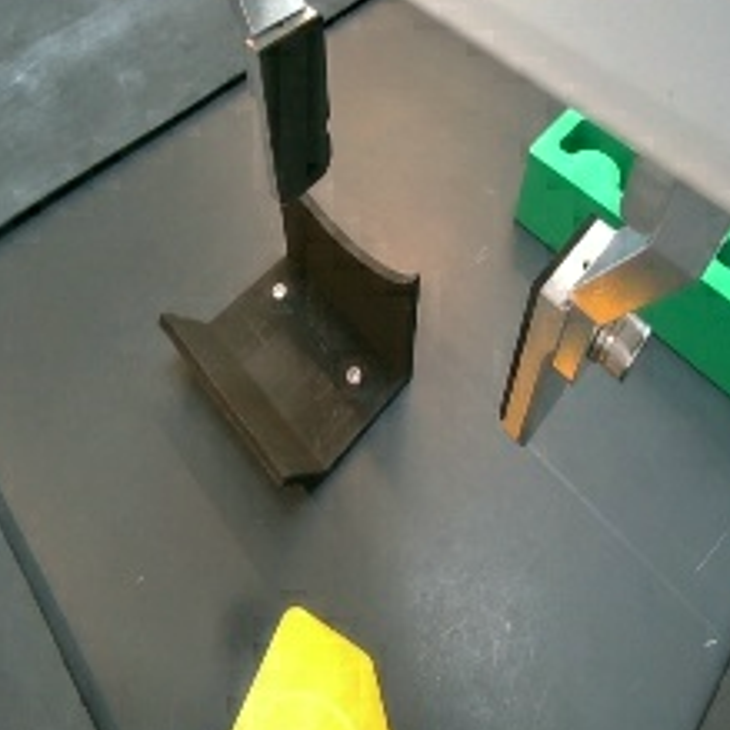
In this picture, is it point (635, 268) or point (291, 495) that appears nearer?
point (635, 268)

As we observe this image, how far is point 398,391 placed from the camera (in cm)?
33.6

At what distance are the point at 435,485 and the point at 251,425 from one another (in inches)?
4.36

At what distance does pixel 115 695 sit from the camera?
0.263m

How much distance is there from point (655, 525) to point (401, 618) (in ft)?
0.506

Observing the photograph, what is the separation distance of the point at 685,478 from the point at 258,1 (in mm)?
305

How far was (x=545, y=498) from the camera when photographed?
0.306m

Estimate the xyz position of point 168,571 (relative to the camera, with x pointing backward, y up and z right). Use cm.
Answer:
(-29.0, -8.7, -11.0)

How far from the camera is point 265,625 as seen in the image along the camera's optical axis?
27.7 cm

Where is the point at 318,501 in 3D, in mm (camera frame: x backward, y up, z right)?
(-308, -61, -27)

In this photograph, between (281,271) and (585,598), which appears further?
(281,271)

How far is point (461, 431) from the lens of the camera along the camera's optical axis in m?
0.327

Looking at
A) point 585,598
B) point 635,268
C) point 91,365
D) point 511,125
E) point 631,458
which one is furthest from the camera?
point 511,125

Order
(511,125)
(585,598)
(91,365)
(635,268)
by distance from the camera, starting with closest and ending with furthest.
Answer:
(635,268)
(585,598)
(91,365)
(511,125)

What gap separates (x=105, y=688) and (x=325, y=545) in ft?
0.406

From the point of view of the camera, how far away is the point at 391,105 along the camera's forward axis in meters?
0.477

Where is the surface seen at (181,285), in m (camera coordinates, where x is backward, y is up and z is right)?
(-0.384, 0.044, -0.134)

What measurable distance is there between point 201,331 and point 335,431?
10.2 cm

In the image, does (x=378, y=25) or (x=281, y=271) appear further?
(x=378, y=25)

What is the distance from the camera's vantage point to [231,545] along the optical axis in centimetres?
29.7

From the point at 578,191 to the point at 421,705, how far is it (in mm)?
266

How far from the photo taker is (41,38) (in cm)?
42.4

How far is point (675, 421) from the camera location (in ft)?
1.072
